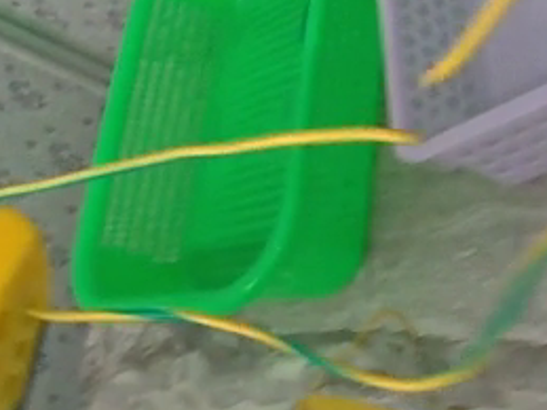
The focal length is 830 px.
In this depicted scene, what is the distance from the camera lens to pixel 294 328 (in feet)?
1.925

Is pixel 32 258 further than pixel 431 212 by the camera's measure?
No

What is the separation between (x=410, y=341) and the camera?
50.8cm

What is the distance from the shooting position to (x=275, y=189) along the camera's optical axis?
25.19 inches

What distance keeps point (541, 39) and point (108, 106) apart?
35.6cm

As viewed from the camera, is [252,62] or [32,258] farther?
[252,62]

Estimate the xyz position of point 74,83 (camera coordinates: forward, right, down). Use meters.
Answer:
(0.965, -0.238, -0.146)

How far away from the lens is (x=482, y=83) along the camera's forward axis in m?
0.518

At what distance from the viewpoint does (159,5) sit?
737 mm

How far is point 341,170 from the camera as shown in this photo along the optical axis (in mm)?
531

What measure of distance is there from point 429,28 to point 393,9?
0.029m

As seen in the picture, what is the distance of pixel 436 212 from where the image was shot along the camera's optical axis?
1.721 feet

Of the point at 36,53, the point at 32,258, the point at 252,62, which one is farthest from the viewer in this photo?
the point at 36,53

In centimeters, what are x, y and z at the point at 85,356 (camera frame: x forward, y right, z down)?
(80.2, -18.4, 14.8)

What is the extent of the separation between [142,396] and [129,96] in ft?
0.837

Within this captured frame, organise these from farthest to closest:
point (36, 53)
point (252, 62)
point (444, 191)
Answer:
1. point (36, 53)
2. point (252, 62)
3. point (444, 191)

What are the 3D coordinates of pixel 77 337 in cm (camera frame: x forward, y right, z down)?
(82.4, -19.7, 13.3)

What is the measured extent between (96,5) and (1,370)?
2.383 feet

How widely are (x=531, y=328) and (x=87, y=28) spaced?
0.642m

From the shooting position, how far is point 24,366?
24.0 cm

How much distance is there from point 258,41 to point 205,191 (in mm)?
141

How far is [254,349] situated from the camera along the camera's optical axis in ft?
2.034
